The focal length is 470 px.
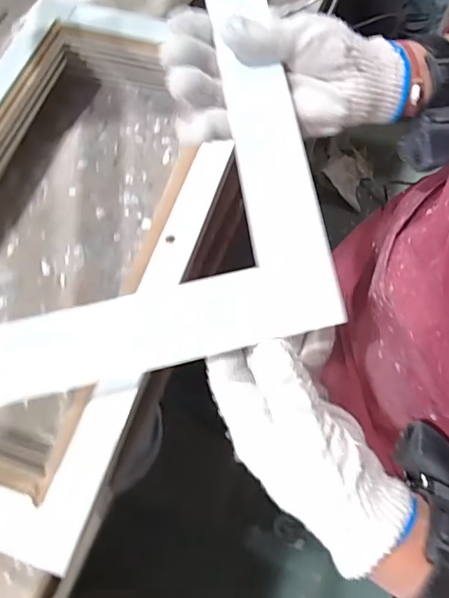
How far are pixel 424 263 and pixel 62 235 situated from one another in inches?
13.52

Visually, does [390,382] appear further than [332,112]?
Yes

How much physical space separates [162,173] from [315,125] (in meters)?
0.220

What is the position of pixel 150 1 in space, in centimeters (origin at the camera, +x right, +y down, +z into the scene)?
(-8.5, -33.3, 47.7)

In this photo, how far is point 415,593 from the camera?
28.3cm

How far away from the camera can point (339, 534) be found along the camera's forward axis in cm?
28.6

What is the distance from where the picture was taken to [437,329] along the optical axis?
267 millimetres

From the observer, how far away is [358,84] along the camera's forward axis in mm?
279

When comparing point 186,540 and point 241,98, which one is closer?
point 241,98

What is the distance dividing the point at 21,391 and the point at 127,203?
228 mm

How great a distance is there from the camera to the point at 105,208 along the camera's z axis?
1.575 ft

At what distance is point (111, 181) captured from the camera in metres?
0.487

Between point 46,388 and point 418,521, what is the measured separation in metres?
0.221

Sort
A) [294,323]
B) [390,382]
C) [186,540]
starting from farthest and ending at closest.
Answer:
[186,540] → [390,382] → [294,323]

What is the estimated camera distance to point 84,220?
484 millimetres

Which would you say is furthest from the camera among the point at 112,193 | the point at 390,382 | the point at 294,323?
the point at 112,193

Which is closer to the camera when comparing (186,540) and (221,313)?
(221,313)

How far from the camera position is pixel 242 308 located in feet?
0.929

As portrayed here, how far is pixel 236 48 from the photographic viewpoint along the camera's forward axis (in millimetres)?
269

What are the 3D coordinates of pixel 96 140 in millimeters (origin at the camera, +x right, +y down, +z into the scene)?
(-135, -176, 503)

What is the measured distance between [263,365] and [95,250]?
0.263 m

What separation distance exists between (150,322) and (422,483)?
0.202 metres

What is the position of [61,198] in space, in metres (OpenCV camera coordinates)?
(-0.161, -0.110, 0.495)
